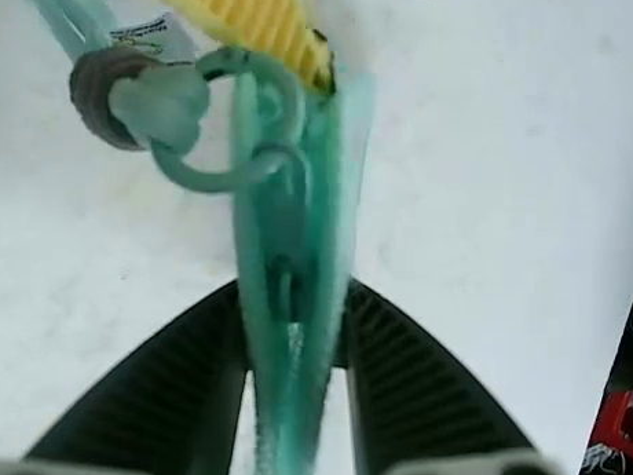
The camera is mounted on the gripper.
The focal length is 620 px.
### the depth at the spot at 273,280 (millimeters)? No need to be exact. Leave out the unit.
128

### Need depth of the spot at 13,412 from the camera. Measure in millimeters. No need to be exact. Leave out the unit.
225

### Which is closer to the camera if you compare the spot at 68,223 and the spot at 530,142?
spot at 68,223

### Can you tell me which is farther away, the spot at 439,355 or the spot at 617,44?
spot at 617,44

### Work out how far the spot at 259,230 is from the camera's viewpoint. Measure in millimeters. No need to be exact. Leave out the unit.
128

